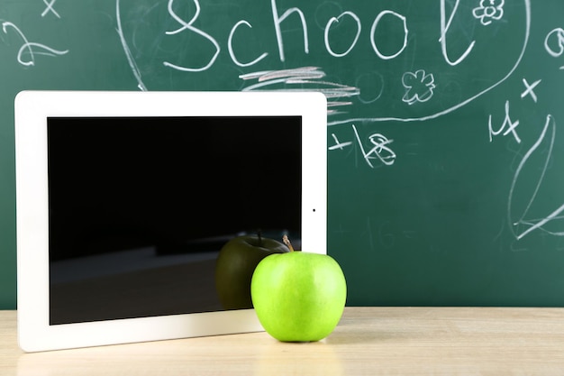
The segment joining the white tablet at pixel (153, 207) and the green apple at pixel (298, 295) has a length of 0.130 meters.
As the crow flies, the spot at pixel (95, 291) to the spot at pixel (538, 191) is 0.405 meters.
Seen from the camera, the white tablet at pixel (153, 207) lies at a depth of 0.848 meters.
